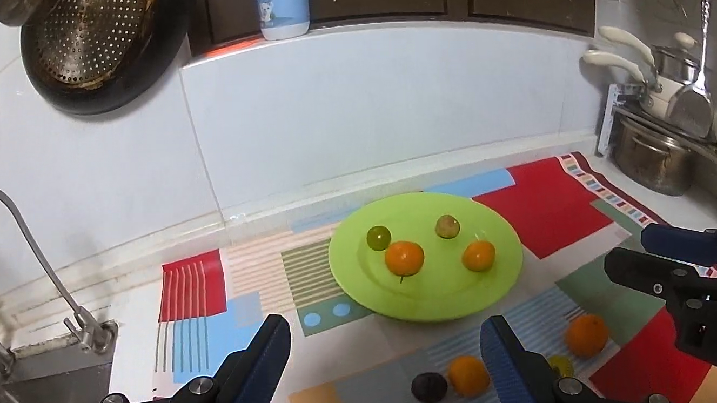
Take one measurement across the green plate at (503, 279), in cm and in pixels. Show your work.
True size ≈ 21.6 cm
Edges: (328, 257), (523, 257)
Size in the image = 523 − 328 = 195 px
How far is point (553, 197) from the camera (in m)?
0.465
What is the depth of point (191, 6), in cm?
23.5
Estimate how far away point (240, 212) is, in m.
0.395
